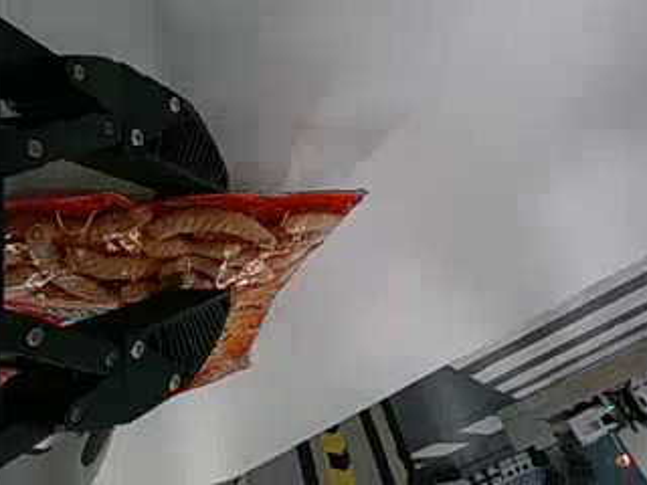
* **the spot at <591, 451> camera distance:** 1214.2 cm.
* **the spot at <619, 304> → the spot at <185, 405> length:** 407.3 cm.
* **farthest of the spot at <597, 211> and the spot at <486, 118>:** The spot at <597, 211>.
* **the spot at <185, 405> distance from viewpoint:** 45.5 cm.
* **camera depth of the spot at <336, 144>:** 23.9 cm.
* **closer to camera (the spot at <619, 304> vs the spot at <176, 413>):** The spot at <176, 413>.
